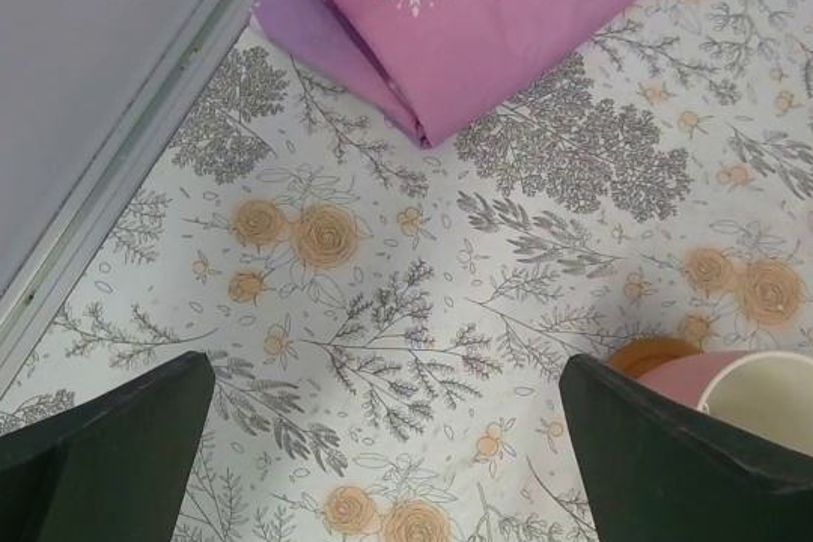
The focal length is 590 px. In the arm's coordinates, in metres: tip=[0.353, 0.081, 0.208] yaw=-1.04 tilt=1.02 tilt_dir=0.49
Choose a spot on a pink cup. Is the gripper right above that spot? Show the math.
Pink cup: pixel (782, 396)
Spot straight below the gripper: (368, 371)
Gap right in the image: about 0.194 m
Gap up in the image: about -0.012 m
Image right, in the arm's axes = (cos(yaw), sin(yaw)) = (cos(-1.04), sin(-1.04)) = (0.506, -0.862)
Image up, in the arm's axes = (-sin(yaw), cos(yaw)) = (0.862, 0.506)
Move = gap right * image right + gap up * image up = 0.194 * (0.506, -0.862) + (-0.012) * (0.862, 0.506) = (0.088, -0.173) m
Target = tip + move = (0.353, 0.081) + (0.088, -0.173) = (0.441, -0.092) m
Distance to move = sqrt(0.088^2 + (-0.173)^2) = 0.194 m
Lined up (within 0.02 m)? 0.194 >= 0.02, so no
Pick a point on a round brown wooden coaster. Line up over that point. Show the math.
Round brown wooden coaster: pixel (645, 354)
Spot straight below the gripper: (368, 371)
Gap right in the image: about 0.164 m
Gap up in the image: about 0.010 m
Image right, in the arm's axes = (cos(yaw), sin(yaw)) = (cos(-1.04), sin(-1.04)) = (0.506, -0.862)
Image up, in the arm's axes = (-sin(yaw), cos(yaw)) = (0.862, 0.506)
Move = gap right * image right + gap up * image up = 0.164 * (0.506, -0.862) + 0.010 * (0.862, 0.506) = (0.092, -0.136) m
Target = tip + move = (0.353, 0.081) + (0.092, -0.136) = (0.445, -0.055) m
Distance to move = sqrt(0.092^2 + (-0.136)^2) = 0.164 m
Lined up already (within 0.02 m)? 0.164 >= 0.02, so no
